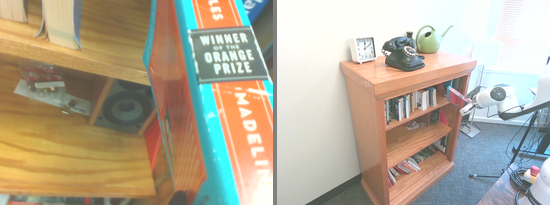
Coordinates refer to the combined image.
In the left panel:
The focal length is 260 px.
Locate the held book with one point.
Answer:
[213,106]

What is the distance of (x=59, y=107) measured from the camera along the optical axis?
22.73 inches

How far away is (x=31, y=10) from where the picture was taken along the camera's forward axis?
28.1cm
